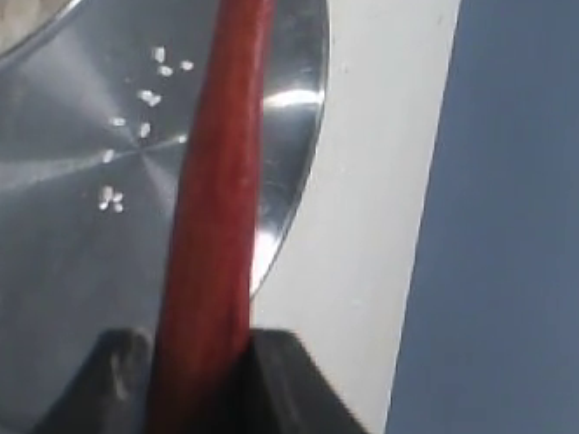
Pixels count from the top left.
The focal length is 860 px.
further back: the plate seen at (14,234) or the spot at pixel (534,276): spot at pixel (534,276)
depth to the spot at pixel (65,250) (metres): 0.268
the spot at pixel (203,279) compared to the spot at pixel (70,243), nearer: spot at pixel (203,279)
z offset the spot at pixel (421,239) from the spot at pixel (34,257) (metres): 0.336
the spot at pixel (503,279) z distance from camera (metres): 0.573
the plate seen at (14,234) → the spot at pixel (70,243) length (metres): 0.026
